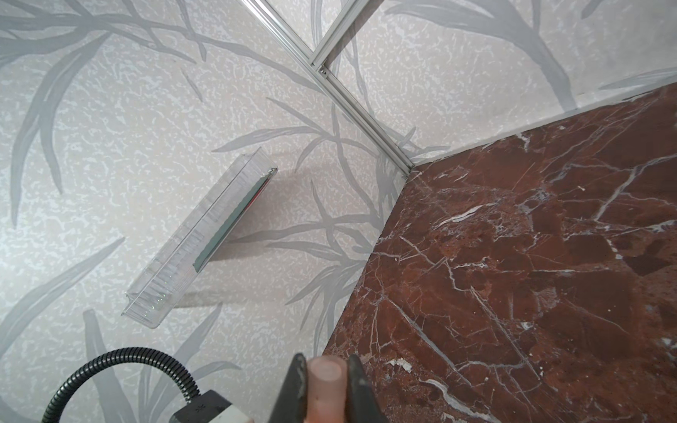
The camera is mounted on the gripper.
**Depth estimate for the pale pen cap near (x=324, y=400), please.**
0.070 metres

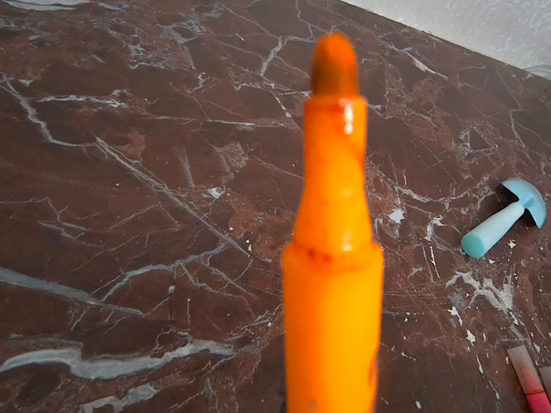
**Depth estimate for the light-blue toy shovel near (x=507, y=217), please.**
0.301 metres

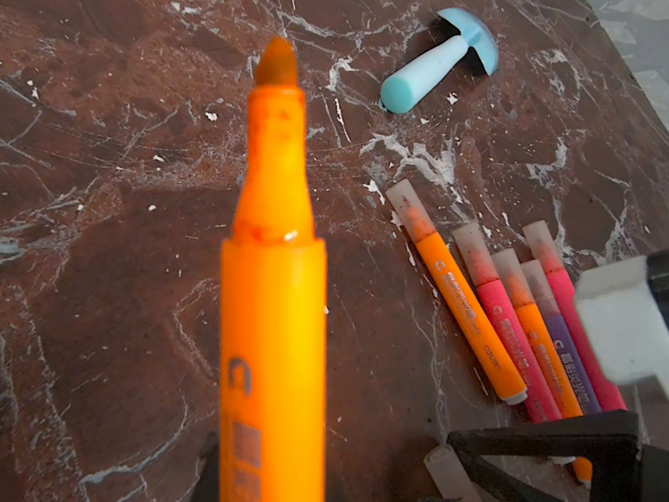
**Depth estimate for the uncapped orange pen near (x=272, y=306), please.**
0.057 metres

